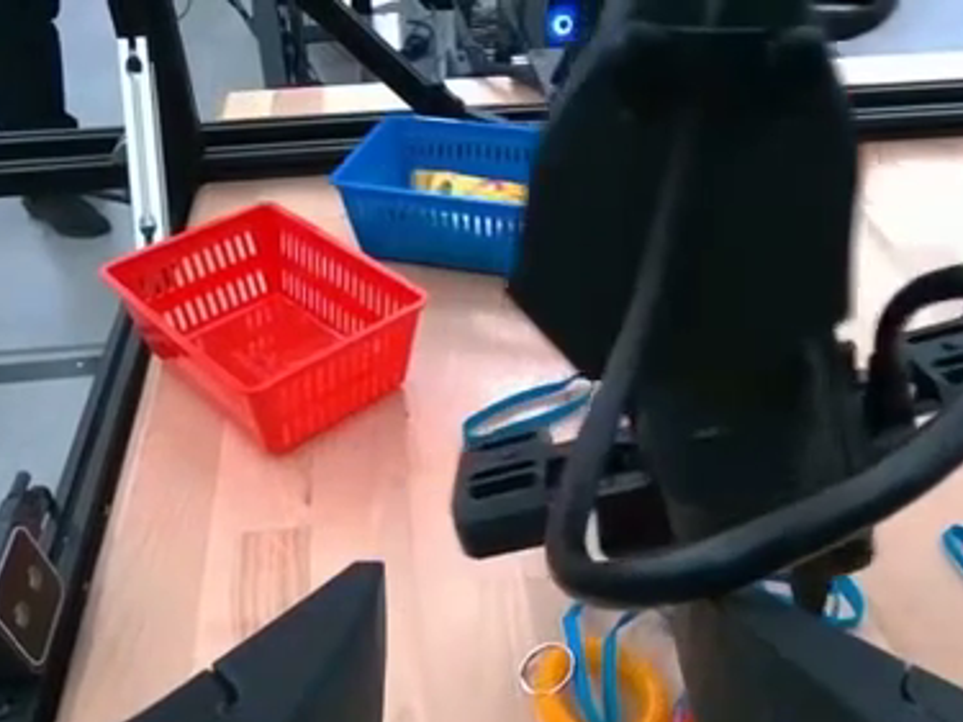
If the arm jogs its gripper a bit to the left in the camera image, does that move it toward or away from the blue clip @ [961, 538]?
Away from.
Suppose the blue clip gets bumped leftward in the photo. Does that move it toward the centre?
Yes.
